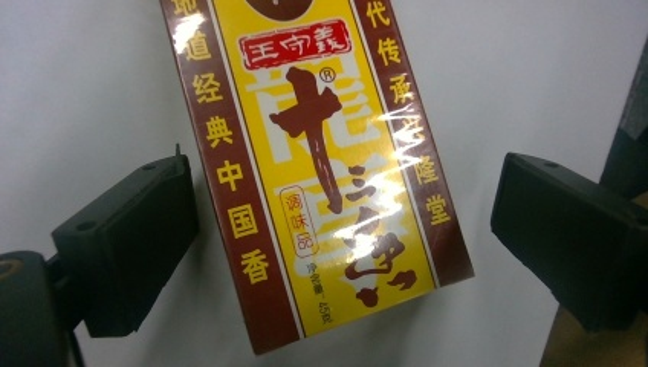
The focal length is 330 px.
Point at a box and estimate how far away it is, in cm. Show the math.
Position in the image: (343, 239)
Edge pixels: (206, 177), (424, 117)
Apparent size = sqrt((424 - 206)^2 + (177 - 117)^2) = 226 px
Actual size: about 5.7 cm
Distance from the camera = focal length * actual size / apparent size = 330 * 5.7 / 226 = 8.3 cm
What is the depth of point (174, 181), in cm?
7.6
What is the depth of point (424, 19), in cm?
11.8
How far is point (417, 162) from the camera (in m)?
0.085
